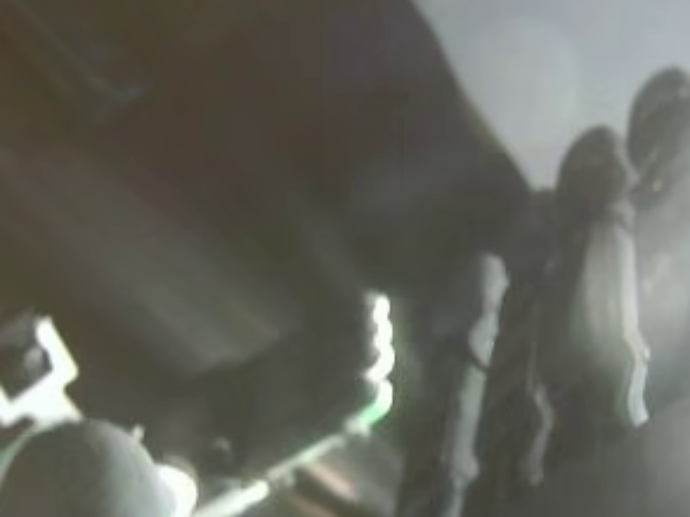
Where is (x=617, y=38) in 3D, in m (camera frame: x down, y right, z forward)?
(-0.109, 0.135, 0.389)

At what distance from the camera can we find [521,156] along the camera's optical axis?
507 mm

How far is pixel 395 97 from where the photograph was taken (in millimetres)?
577

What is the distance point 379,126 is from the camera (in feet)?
1.951

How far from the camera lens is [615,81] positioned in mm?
403

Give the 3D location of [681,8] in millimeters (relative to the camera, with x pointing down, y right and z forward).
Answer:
(-113, 151, 349)

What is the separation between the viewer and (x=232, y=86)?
59.6cm

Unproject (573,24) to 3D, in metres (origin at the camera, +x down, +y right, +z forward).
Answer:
(-0.120, 0.118, 0.409)

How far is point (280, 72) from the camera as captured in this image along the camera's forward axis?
589 millimetres

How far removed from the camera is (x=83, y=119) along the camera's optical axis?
1.970ft

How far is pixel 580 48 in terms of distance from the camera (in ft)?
1.356

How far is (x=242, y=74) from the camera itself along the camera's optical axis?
592mm
